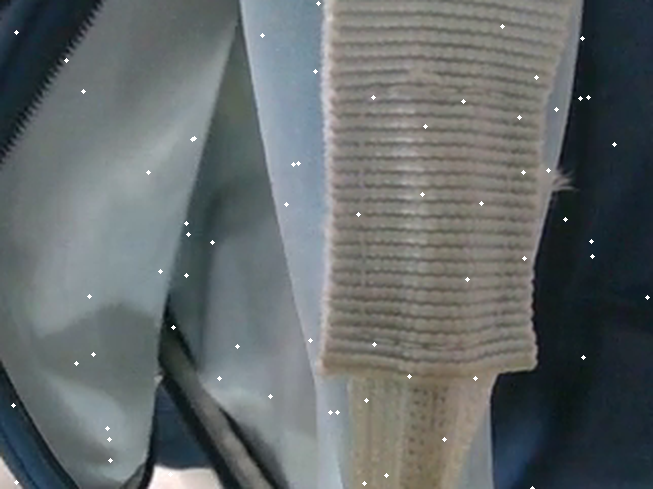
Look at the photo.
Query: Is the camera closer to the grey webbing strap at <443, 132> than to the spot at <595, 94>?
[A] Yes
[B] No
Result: A
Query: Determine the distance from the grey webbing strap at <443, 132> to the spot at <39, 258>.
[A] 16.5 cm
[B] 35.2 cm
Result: A
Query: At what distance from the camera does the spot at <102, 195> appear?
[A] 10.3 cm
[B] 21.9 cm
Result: B
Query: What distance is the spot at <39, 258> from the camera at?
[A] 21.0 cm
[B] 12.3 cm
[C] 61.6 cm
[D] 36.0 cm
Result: A
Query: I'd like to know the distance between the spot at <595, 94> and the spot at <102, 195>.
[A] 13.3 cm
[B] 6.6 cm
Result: A
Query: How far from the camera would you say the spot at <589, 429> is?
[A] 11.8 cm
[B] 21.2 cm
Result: B
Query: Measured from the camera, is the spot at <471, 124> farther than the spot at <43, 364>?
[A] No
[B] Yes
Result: A
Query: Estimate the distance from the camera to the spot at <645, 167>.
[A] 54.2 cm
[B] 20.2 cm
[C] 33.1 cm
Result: B
